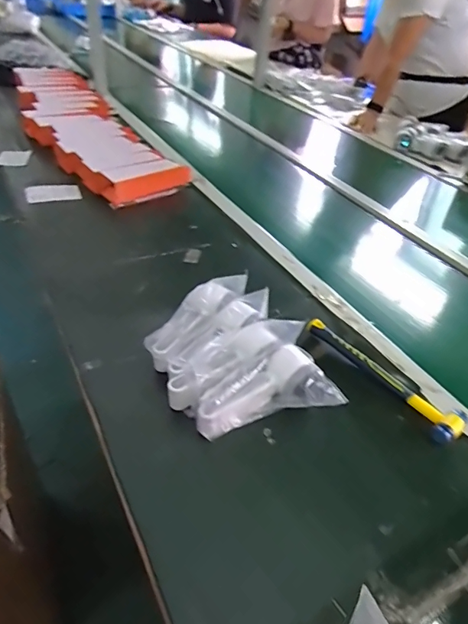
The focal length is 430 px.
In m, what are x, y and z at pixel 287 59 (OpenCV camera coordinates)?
(0.287, -1.345, 2.291)

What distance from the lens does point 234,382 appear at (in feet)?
1.70

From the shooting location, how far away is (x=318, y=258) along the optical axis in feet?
7.64

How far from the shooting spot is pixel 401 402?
56.4 cm

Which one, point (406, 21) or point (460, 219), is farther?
point (406, 21)

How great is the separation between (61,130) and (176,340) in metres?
0.84

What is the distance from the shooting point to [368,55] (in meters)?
1.87

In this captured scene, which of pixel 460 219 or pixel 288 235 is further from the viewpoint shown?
pixel 288 235

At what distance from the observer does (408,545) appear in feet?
1.44

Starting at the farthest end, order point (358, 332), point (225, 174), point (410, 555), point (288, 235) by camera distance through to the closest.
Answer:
1. point (288, 235)
2. point (225, 174)
3. point (358, 332)
4. point (410, 555)

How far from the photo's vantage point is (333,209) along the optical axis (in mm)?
2171

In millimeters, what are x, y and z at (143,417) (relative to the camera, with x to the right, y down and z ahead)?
(-117, 136, 558)

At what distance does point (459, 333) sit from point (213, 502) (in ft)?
6.20

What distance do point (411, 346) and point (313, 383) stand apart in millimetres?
1892

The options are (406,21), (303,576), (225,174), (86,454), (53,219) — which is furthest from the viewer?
(225,174)

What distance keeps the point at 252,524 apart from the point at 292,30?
239.1 cm

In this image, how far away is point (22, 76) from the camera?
1450 millimetres

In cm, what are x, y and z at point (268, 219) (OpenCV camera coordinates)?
(20.1, -54.5, 255.2)

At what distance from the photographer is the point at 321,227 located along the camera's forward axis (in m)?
2.25

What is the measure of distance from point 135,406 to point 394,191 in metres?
1.77

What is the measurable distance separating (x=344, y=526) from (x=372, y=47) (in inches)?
77.89

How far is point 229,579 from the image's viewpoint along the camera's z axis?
1.610ft
